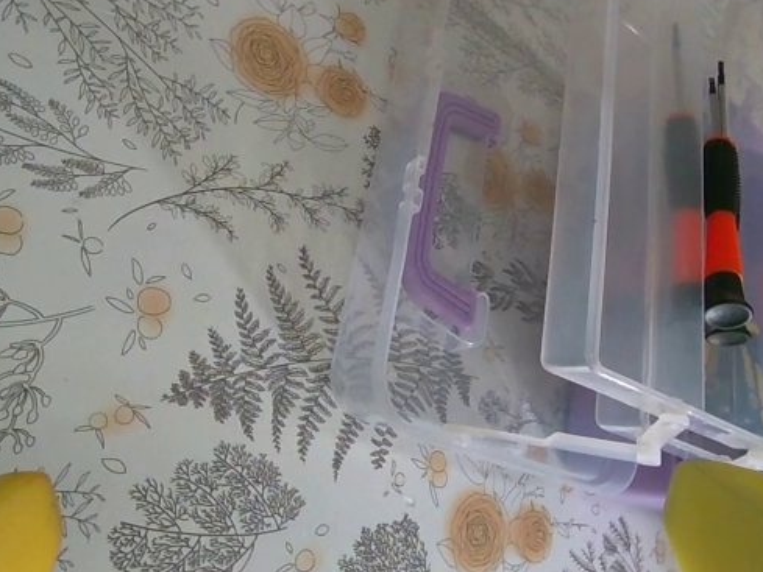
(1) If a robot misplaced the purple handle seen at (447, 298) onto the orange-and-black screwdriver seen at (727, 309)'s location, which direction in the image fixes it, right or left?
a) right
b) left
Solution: b) left
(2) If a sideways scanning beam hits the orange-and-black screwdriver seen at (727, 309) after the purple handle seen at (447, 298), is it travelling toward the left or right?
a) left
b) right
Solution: b) right
